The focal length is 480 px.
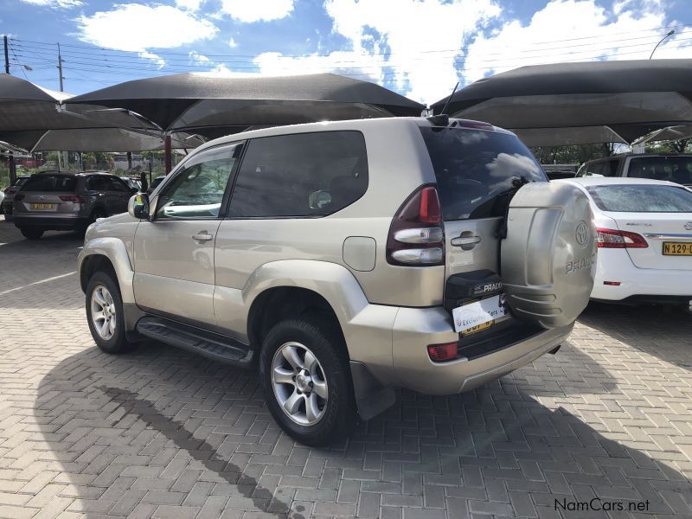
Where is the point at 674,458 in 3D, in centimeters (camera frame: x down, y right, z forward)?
(114, 188, 277)

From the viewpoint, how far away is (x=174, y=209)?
12.3ft

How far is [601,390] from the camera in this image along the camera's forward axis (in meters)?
3.67

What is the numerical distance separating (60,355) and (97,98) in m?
8.07

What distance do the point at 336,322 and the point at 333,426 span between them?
571 millimetres

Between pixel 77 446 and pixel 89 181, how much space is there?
10.3 m

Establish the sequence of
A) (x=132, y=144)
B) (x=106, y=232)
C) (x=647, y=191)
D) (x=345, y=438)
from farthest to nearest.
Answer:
(x=132, y=144) → (x=647, y=191) → (x=106, y=232) → (x=345, y=438)

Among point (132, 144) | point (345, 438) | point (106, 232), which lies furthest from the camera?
point (132, 144)

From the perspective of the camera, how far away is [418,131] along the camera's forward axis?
8.41 ft

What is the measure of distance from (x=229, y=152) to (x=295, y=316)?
1330mm

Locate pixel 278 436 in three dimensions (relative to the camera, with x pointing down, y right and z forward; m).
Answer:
(1.11, -0.42, 3.04)

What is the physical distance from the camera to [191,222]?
349cm

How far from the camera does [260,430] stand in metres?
3.12

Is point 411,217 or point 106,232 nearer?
point 411,217

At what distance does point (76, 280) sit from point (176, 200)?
5261 mm

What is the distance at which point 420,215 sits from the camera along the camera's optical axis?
2.38 metres

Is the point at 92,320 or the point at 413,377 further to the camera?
the point at 92,320

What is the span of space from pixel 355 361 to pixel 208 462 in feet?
3.53

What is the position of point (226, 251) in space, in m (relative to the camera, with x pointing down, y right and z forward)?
(-0.05, -0.79, 3.17)

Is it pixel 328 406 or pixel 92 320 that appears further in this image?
pixel 92 320

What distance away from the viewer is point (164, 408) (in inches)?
136

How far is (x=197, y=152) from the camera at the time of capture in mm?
3684

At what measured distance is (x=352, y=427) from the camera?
2.85 metres
